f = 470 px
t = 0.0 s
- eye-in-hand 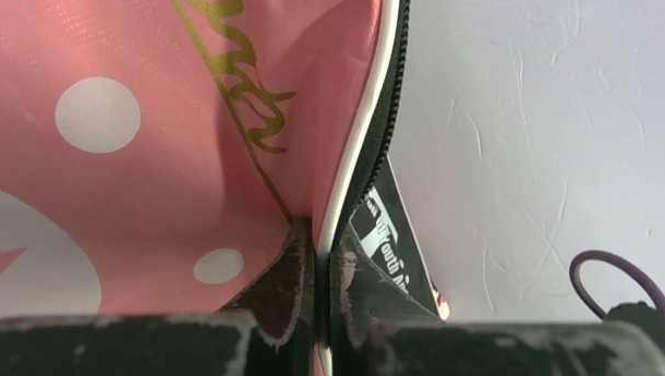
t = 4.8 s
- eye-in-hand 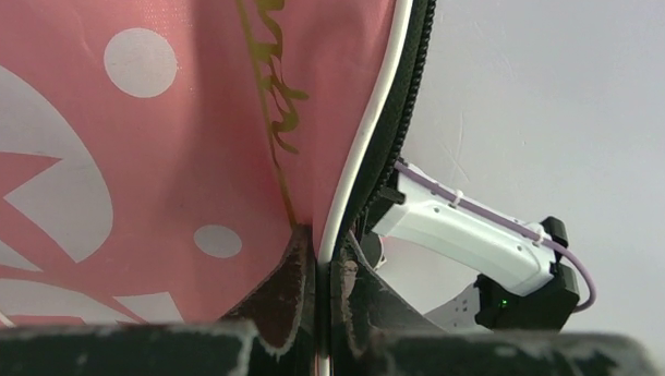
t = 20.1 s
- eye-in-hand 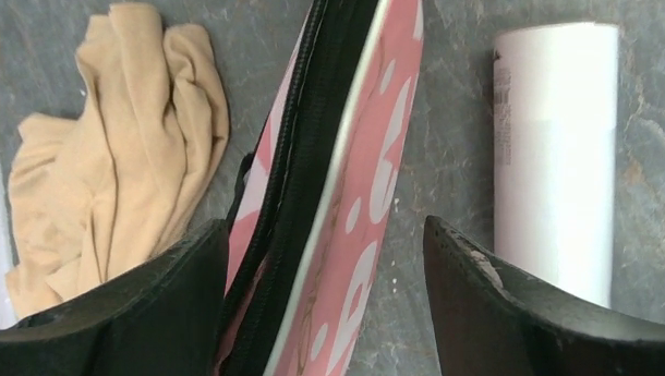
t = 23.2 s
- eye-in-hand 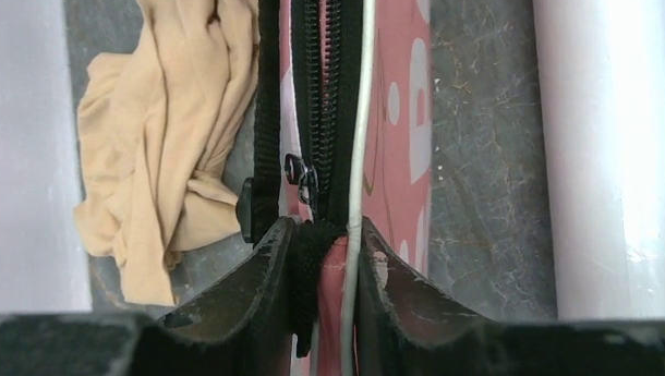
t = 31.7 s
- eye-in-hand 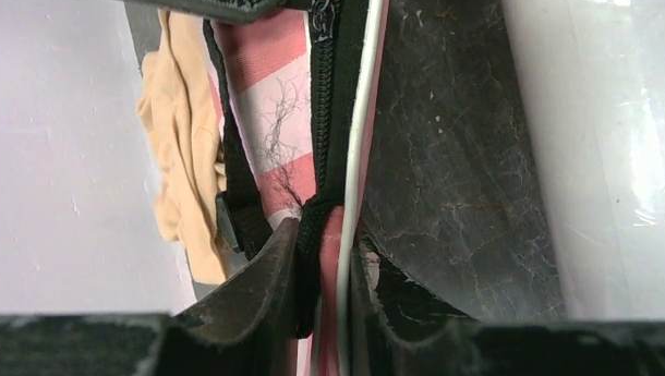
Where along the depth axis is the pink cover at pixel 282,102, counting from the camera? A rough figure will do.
6 inches.
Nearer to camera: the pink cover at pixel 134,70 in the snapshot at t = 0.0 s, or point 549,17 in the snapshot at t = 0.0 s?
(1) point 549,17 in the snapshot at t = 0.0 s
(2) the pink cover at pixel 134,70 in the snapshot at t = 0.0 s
2
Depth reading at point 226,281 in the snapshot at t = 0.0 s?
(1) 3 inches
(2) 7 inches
2
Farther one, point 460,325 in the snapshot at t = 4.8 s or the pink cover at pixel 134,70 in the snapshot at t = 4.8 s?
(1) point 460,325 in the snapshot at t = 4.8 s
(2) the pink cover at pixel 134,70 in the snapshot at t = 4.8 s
1
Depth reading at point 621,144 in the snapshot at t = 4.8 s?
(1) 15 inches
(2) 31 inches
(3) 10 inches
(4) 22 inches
2
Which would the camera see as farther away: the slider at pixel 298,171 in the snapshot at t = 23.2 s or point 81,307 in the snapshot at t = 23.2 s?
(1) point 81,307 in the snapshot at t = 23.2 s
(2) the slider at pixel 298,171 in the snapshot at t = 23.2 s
1
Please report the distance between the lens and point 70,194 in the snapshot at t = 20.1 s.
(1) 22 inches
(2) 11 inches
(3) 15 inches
3
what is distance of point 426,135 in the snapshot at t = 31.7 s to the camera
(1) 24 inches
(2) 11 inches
2
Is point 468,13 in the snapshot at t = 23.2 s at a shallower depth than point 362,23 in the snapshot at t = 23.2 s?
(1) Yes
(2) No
2
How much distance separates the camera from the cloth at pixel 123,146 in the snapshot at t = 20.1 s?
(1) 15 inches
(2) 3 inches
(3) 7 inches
1
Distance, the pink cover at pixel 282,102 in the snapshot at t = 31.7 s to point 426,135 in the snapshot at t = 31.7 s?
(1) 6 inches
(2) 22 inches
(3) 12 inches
1
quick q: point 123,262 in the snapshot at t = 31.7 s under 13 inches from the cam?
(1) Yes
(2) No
2
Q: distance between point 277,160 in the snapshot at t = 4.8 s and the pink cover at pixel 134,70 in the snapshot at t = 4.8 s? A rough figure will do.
2 inches.
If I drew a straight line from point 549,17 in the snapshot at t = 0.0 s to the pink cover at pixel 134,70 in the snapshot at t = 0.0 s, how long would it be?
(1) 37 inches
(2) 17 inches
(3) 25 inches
3
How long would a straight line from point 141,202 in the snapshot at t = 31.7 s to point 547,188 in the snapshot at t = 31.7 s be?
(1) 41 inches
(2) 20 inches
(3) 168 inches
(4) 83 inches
2
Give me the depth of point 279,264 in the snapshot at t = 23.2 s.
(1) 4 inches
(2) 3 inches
1
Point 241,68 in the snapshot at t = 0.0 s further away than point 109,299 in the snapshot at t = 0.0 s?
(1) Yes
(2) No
2
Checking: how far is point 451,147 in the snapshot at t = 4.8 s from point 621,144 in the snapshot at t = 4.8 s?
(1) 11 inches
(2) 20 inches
1
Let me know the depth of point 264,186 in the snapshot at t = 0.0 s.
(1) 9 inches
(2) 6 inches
2
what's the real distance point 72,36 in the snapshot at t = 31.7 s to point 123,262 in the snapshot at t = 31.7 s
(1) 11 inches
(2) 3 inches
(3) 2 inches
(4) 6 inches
1
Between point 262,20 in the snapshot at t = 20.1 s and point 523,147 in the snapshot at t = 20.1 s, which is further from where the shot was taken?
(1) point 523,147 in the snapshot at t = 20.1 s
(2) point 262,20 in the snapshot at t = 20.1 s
2
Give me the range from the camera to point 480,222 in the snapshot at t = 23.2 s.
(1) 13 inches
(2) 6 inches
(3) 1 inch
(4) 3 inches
1
